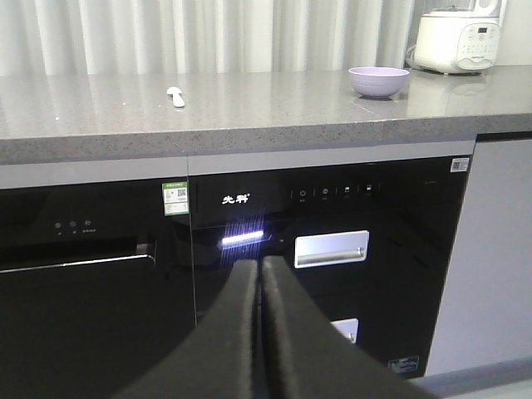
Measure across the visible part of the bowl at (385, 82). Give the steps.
True span ≈ 11.7 cm
Opposite edges: (351, 82), (405, 82)
Span in pixels = 405 - 351 = 54 px
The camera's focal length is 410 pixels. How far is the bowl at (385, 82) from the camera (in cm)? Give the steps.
Depth = focal length * true span / span in pixels = 410 * 11.7 / 54 = 88.8 cm
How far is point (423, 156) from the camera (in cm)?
85.2
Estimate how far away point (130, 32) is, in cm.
125.8
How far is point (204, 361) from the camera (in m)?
0.070
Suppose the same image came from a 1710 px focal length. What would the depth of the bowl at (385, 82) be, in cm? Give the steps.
Depth = focal length * true span / span in pixels = 1710 * 11.7 / 54 = 370.5 cm
